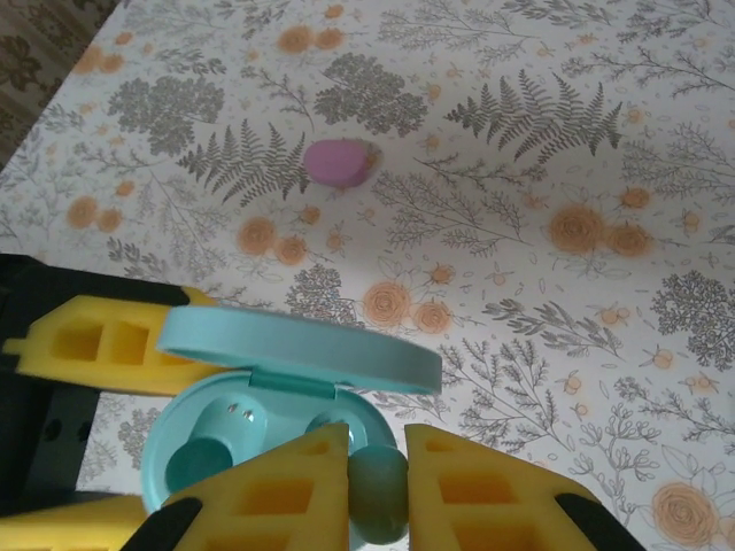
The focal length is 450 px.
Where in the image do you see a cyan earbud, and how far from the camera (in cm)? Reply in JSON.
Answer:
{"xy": [378, 497], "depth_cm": 8.1}

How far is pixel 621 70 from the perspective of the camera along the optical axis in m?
0.41

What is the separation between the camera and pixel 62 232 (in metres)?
0.49

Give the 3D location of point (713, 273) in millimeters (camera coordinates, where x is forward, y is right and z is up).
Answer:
(347, 269, 1)

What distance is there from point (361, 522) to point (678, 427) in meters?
0.34

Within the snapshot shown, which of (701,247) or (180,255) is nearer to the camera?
(701,247)

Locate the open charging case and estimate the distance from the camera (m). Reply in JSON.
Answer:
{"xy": [231, 431], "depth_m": 0.105}

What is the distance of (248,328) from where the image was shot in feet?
0.25

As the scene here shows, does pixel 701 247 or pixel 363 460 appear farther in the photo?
pixel 701 247

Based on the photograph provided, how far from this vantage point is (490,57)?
44.7 centimetres

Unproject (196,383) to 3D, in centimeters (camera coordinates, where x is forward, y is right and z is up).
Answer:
(10.4, -4.0, -2.5)

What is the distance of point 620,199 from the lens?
1.244 feet

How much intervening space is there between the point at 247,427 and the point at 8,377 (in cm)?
7.0

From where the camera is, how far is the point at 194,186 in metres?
0.47

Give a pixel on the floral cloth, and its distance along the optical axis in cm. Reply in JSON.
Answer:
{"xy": [551, 115], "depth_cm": 41.5}

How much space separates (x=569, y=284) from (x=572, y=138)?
138mm

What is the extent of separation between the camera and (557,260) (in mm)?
375

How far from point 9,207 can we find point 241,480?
2.001 feet

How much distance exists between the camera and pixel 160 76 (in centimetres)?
53.0

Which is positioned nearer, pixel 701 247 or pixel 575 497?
pixel 575 497
